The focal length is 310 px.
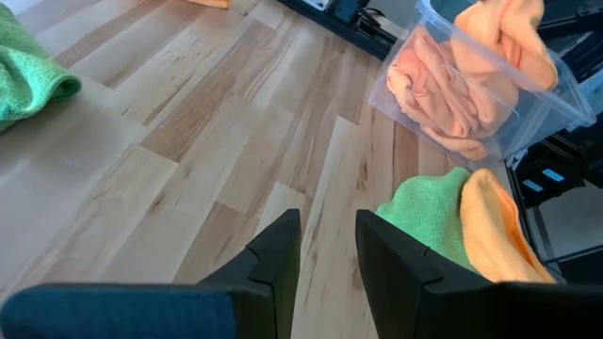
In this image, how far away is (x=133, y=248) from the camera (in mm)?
226

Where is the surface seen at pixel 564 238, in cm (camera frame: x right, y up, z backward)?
(173.9, -44.3, -200.8)

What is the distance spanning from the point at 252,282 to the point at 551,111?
0.446 meters

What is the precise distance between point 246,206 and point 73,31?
25.5cm

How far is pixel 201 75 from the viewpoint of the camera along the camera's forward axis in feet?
1.148

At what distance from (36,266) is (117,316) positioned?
0.228 m

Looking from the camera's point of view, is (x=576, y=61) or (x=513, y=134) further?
(x=576, y=61)

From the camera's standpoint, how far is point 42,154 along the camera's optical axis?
23.5cm

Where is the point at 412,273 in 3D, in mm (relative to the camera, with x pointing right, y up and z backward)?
(22, -21, -63)

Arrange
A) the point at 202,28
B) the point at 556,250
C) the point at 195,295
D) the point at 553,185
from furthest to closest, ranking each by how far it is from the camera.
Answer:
the point at 556,250
the point at 553,185
the point at 202,28
the point at 195,295

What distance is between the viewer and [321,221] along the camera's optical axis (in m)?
0.307

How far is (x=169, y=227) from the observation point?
0.802 ft

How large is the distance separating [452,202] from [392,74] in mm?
202

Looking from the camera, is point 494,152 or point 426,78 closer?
point 426,78

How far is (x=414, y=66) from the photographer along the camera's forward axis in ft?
1.316

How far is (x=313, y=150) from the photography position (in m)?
0.357

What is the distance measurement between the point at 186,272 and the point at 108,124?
15.1cm

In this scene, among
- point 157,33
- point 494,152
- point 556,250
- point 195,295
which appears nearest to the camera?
point 195,295

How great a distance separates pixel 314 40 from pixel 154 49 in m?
0.251

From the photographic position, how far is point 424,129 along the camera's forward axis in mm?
453

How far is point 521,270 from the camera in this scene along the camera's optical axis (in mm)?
268

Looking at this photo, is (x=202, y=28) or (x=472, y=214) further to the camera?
(x=202, y=28)

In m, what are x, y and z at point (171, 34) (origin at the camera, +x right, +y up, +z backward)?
(-0.160, 0.167, -0.366)
